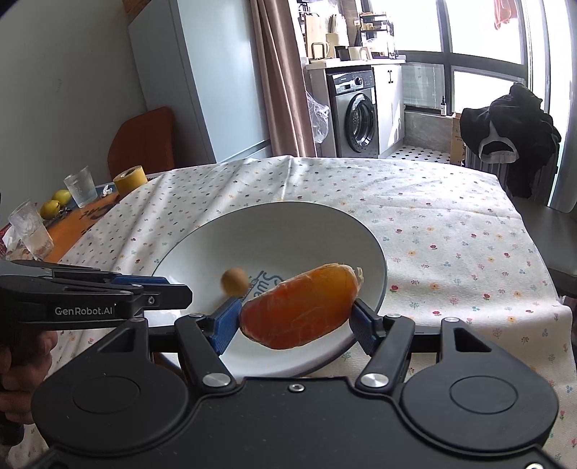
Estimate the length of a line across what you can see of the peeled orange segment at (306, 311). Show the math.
Actual size: about 3.2 cm
Opposite edges: (291, 278), (318, 337)
Size in pixels = sqrt((318 - 291)^2 + (337 - 278)^2) = 65 px
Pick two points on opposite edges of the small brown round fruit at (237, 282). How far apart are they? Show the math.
Actual size: about 2.6 cm
Opposite edges: (220, 282), (249, 282)
Size in pixels = 249 - 220 = 29 px
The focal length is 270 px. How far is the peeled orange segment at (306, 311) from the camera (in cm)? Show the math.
Distance from the camera = focal length * actual size / size in pixels = 270 * 3.2 / 65 = 13.3 cm
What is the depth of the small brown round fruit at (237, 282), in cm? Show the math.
Distance from the camera = focal length * actual size / size in pixels = 270 * 2.6 / 29 = 24.2 cm
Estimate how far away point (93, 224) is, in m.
0.464
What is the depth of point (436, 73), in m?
2.012
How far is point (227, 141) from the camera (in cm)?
105.7
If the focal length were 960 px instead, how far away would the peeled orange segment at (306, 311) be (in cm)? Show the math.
Distance from the camera = focal length * actual size / size in pixels = 960 * 3.2 / 65 = 47.3 cm
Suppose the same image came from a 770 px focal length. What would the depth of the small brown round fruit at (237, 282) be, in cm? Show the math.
Distance from the camera = focal length * actual size / size in pixels = 770 * 2.6 / 29 = 69.0 cm
